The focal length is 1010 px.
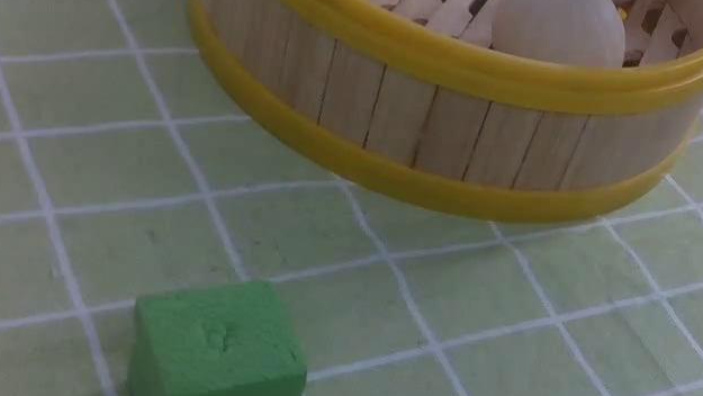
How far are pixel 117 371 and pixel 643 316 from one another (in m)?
0.18

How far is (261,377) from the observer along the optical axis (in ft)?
0.83

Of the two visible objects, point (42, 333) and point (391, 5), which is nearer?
point (42, 333)

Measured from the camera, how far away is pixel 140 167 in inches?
13.76

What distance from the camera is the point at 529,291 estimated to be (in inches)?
13.54

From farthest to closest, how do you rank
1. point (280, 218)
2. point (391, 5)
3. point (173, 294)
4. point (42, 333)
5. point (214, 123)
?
point (391, 5) > point (214, 123) > point (280, 218) > point (42, 333) > point (173, 294)

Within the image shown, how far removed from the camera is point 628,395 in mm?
318

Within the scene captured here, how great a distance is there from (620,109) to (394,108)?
3.08 inches

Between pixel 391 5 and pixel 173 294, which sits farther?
pixel 391 5

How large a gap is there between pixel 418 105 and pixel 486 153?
0.03 m

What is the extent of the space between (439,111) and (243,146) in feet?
0.24

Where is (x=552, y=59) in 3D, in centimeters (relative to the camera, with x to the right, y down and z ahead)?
(7.4, -5.1, 37.2)

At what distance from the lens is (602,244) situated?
1.221 ft

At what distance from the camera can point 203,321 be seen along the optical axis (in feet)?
0.86

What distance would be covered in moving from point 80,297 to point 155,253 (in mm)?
28

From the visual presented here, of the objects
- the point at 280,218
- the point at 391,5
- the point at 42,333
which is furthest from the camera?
the point at 391,5

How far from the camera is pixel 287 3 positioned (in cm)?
34.7

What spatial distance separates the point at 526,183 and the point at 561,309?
0.160 feet

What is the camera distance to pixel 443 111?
0.34 meters

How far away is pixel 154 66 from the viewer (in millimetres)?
390

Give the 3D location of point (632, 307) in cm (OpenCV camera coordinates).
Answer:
(9.9, 3.9, 35.0)

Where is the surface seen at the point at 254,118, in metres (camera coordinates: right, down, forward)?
(-0.034, -0.028, 0.380)

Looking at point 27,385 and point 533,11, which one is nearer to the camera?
point 27,385
